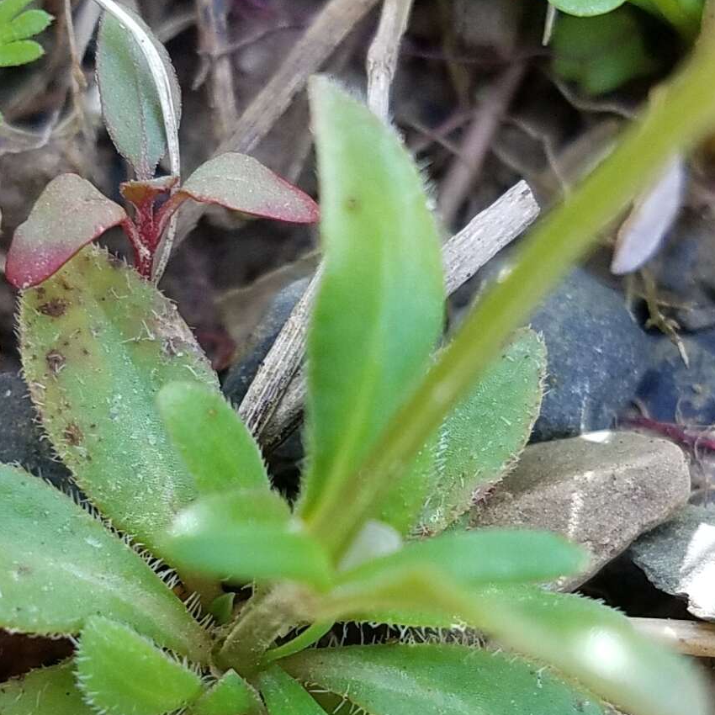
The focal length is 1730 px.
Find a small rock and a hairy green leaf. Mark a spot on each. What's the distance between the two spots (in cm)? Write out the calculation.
Small rock: at (590, 491), depth ≈ 12.8 cm
Hairy green leaf: at (365, 291), depth ≈ 10.0 cm
Gap in the image plane ≈ 2.0 cm
Depth gap = 12.8 − 10.0 = 2.8 cm
Distance = √(gap in the image plane² + depth gap²) = √(2.0² + 2.8²) = 3.4 cm
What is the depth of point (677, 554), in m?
0.132
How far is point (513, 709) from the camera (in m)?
0.120
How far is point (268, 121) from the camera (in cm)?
15.5
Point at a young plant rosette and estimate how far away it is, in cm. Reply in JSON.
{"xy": [278, 603], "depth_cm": 11.4}
